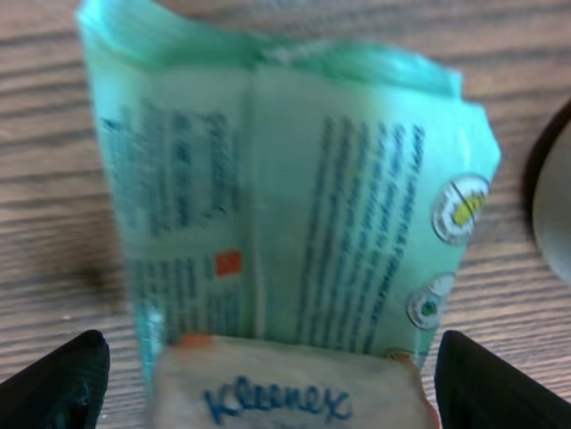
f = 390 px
Query: Ranking point (225, 123) and point (510, 85) by distance from the camera, which comes out farther?
Result: Point (510, 85).
Query: What's the camera's distance to point (69, 163)?
Result: 8.9 cm.
Query: Where along the depth axis is point (66, 157), counting from the camera?
Result: 8.8 cm.
